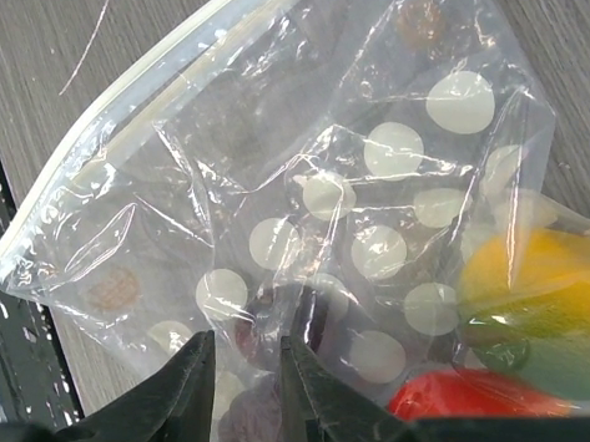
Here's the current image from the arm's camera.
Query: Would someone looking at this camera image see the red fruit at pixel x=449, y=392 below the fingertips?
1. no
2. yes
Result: 2
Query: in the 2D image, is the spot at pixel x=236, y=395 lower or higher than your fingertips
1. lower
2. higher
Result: 1
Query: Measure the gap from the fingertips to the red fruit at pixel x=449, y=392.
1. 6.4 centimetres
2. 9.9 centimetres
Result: 2
